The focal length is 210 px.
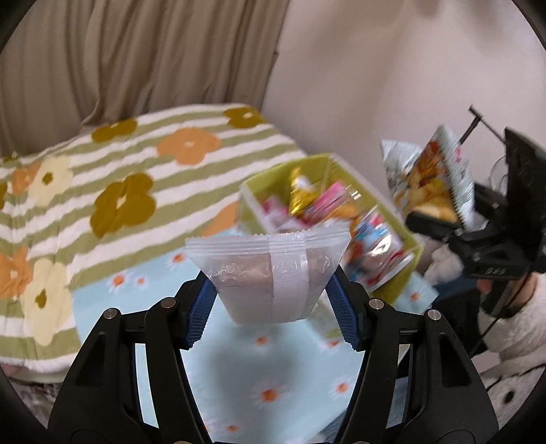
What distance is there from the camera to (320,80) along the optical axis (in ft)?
3.162

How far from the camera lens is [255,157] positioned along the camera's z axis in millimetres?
921

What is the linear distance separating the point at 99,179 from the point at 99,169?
6.3 cm

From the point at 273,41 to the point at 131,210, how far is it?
4.175 feet

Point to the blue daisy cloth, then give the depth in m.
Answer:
[273,382], 0.263 m

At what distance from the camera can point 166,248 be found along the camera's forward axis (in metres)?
0.552

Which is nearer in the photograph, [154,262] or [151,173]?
[154,262]

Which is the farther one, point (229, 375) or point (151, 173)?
point (151, 173)

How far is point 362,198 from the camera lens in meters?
0.445

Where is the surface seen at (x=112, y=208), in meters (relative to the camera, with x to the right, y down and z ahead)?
(-0.548, -0.007, 0.567)

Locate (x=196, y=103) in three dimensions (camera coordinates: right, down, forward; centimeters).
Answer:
(-52.2, -72.8, 123.4)

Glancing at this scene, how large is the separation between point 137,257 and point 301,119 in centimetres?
111.6

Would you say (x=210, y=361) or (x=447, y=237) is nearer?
(x=447, y=237)

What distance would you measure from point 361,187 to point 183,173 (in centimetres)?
64.4

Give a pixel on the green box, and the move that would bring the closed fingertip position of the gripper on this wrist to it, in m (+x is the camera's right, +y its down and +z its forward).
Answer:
(327, 218), offset (0.113, -0.017, 0.294)

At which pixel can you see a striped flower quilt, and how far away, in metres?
[119,191], 0.616 metres

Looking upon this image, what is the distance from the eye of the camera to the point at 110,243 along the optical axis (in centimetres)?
48.9

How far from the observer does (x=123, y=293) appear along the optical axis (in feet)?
0.946

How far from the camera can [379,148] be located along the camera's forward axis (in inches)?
33.93

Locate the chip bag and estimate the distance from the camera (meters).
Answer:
(430, 180), 0.147 meters

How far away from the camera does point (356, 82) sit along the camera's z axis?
2.674 feet
